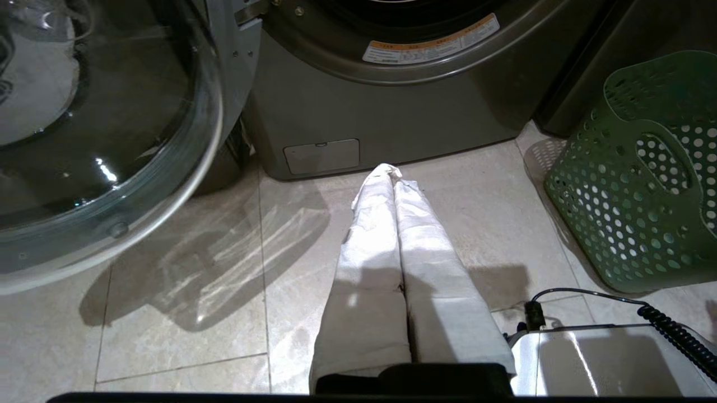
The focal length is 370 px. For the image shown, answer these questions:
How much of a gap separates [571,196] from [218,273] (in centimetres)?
78.3

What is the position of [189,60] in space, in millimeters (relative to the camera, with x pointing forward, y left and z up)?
(409, 192, 166)

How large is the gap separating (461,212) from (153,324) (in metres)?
0.717

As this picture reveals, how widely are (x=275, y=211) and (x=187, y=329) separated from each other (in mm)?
312

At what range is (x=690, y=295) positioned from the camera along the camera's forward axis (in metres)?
0.775

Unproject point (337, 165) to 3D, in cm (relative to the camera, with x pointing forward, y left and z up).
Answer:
(85.6, 5.2, 9.7)

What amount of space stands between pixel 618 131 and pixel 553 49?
195mm

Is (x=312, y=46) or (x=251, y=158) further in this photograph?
(x=251, y=158)

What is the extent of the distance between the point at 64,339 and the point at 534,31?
1.079 metres

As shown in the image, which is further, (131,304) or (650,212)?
(131,304)

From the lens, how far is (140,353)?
72.9cm

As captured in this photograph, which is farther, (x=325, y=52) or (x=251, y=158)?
(x=251, y=158)

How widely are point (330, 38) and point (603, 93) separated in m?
0.475

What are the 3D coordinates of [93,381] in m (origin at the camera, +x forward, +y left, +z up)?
(0.706, 0.520, -0.343)

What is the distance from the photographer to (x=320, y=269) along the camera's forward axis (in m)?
0.805

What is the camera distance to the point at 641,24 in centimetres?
66.2

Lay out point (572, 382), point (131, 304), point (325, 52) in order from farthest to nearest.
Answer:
1. point (131, 304)
2. point (325, 52)
3. point (572, 382)

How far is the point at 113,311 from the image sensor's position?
0.765m

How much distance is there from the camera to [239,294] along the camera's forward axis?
0.781 m

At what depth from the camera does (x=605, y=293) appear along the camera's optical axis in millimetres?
778

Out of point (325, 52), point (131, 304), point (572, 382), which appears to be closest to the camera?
point (572, 382)

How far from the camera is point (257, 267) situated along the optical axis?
808 mm

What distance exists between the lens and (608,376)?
0.475 meters
